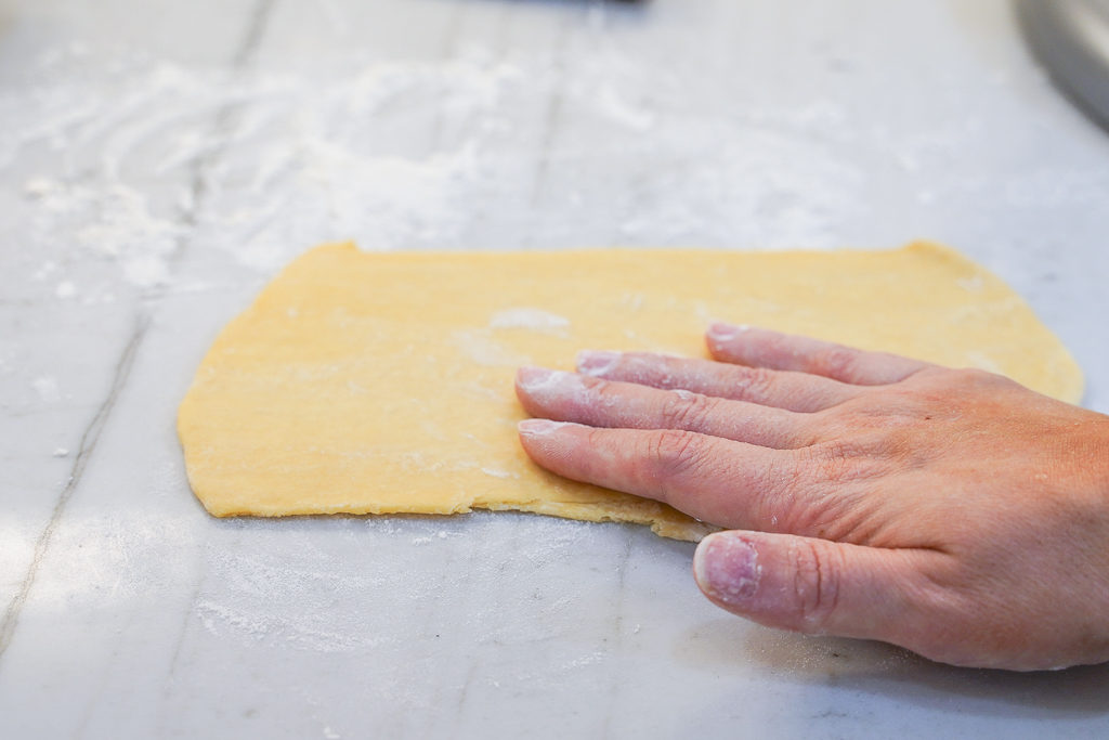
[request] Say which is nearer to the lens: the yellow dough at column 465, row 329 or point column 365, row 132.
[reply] yellow dough at column 465, row 329
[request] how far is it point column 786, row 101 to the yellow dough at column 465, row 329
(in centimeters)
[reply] 16.4
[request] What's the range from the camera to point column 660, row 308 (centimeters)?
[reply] 35.6
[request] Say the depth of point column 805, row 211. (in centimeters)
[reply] 40.6
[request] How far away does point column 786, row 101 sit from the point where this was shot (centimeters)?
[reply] 44.8
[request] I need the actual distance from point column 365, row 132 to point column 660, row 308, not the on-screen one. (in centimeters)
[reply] 12.4
